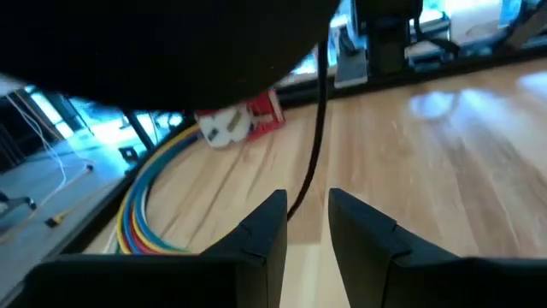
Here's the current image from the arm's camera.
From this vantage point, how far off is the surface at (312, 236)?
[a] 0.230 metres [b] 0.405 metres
a
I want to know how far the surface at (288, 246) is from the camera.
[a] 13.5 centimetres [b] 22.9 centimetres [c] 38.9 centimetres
b
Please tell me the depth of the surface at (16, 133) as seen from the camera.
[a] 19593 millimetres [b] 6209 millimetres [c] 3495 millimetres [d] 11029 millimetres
c
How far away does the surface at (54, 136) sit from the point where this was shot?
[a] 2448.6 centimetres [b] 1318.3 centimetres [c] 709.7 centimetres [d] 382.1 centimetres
d
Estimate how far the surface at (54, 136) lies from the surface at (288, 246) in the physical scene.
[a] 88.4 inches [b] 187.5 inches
b
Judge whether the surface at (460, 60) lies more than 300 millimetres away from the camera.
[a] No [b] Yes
b
